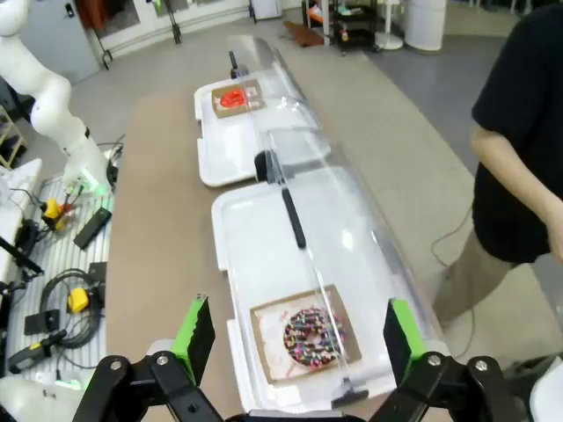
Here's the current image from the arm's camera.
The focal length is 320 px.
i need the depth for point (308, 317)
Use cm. 47.1 cm
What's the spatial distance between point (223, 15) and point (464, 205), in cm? 400.9 cm
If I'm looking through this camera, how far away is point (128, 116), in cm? 265.8 cm
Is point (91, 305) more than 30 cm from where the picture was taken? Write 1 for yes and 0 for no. 1
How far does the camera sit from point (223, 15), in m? 3.811 m
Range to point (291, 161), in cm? 50.2 cm
